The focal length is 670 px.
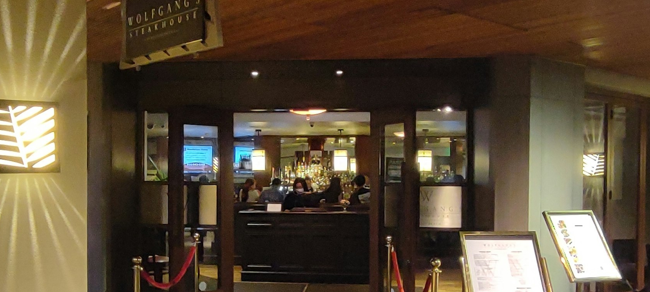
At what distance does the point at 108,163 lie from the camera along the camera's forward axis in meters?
6.27

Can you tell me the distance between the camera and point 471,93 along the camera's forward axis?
21.6 ft

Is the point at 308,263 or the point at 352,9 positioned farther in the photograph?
the point at 308,263

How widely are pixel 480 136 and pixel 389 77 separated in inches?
39.6

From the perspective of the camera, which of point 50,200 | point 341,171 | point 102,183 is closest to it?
point 50,200

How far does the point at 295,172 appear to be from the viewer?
1525 cm

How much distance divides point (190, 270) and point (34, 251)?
3.66m

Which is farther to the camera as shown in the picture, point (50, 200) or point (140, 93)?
point (140, 93)

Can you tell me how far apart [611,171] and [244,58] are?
4.46 m

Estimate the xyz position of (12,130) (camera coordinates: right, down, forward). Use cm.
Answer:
(-144, -7, 294)

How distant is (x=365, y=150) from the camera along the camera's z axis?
15726 mm

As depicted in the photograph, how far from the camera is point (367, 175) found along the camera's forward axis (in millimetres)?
15004

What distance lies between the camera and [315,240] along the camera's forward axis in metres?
9.07

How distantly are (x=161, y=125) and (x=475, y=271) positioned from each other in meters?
3.52

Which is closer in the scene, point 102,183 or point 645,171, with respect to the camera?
point 102,183

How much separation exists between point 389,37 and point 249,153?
11.2m

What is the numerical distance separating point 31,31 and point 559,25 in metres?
3.57

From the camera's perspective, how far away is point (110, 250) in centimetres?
624

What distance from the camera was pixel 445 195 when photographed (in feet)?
21.5

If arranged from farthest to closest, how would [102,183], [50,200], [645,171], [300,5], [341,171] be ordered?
[341,171]
[645,171]
[102,183]
[300,5]
[50,200]

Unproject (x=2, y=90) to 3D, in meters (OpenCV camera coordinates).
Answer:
(-1.50, -0.26, 2.98)

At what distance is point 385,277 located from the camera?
22.2ft

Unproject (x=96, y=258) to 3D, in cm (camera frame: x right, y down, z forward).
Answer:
(-212, 105, 595)
